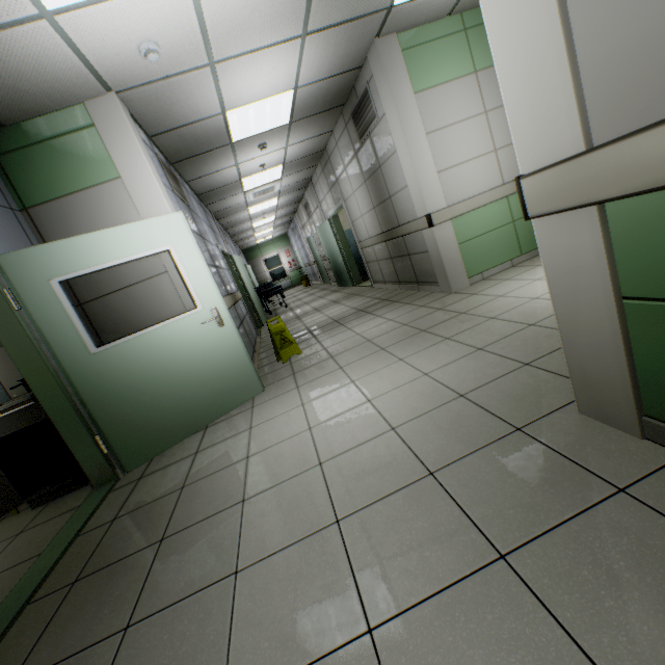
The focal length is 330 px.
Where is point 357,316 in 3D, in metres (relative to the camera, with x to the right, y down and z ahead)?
(0.44, -0.28, 5.69)

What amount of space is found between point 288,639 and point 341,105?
6.52 m

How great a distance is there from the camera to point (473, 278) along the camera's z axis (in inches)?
188

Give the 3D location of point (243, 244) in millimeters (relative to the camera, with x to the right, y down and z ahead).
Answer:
(-4818, -4761, 18031)

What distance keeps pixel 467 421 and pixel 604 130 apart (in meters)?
1.42

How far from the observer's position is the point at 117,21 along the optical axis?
2.48 metres

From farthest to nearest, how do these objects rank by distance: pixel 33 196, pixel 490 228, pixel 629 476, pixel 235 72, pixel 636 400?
pixel 490 228
pixel 235 72
pixel 33 196
pixel 636 400
pixel 629 476

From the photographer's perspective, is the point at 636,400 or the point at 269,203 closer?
the point at 636,400

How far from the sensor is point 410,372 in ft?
9.12

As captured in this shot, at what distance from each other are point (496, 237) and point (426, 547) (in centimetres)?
457

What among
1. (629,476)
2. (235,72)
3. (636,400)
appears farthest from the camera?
(235,72)

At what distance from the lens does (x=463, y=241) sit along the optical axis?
15.3ft

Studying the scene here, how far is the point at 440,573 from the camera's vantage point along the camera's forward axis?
3.79ft

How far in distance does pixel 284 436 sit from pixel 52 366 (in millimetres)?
2029

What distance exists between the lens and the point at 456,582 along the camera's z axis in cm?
111

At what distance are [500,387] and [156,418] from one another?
291cm

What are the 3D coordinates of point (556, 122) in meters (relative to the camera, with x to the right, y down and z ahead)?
(0.78, -0.73, 1.15)

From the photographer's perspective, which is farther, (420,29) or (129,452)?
(420,29)

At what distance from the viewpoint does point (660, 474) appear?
1.19 m

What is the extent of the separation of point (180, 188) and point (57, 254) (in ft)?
9.04

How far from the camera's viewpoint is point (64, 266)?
2750mm

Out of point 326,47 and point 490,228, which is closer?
point 326,47

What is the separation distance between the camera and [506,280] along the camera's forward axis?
170 inches
